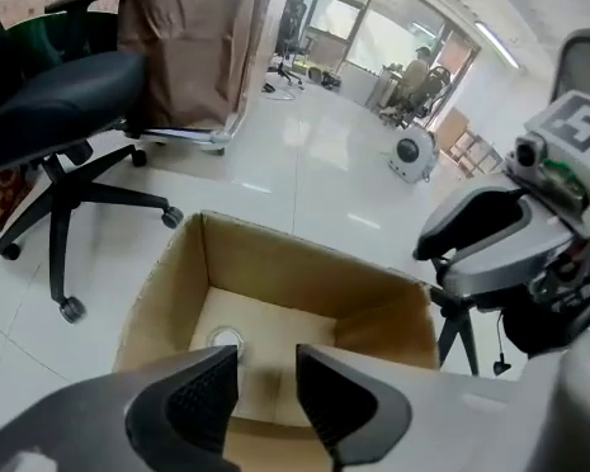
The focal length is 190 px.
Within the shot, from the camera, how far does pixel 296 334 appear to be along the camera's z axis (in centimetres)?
41.6

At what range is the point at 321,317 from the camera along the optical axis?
0.46 metres

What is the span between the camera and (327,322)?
0.46m

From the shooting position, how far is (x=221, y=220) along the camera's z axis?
0.847 feet

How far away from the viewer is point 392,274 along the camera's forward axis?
30.3 cm

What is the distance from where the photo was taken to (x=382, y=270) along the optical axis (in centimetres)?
29.9

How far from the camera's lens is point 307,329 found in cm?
43.0

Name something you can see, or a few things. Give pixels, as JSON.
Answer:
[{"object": "bottle", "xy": [223, 339]}, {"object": "black office chair", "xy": [48, 102]}]
